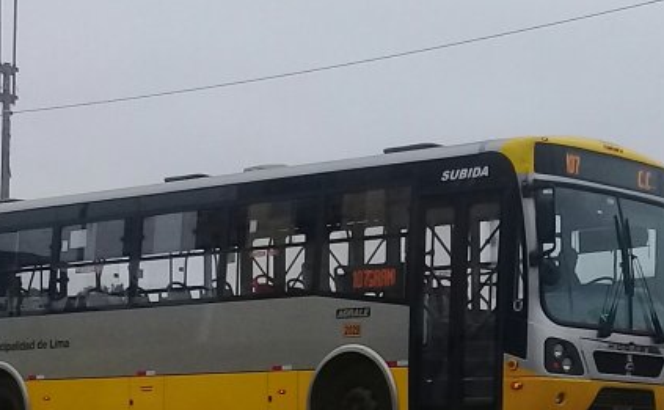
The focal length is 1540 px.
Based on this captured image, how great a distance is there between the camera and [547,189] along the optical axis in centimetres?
1498

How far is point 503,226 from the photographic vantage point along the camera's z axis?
48.9 ft

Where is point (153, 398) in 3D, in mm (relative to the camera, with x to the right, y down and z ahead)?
(-2065, 2229, 17690)

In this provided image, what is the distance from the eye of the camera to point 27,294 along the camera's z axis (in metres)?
19.3

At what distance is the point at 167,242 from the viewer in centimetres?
1776

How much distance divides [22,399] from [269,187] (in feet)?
15.5

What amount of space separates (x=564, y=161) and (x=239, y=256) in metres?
3.87

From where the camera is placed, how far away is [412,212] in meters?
15.6

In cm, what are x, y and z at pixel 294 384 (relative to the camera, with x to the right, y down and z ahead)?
(-40, 189, 1623)

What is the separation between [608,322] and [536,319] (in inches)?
35.8

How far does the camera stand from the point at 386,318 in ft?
50.9

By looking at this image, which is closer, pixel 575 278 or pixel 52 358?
pixel 575 278

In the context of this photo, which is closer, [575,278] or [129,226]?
[575,278]

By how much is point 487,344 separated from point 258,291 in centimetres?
307

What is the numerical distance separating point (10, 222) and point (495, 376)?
7764mm

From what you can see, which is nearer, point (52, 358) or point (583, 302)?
point (583, 302)

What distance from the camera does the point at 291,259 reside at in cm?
1646

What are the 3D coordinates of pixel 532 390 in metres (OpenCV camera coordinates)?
(1.87, 1.72, 14.37)

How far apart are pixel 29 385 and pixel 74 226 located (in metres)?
2.09

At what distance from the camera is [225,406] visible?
16.9 metres

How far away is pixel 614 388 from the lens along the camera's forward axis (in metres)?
15.0
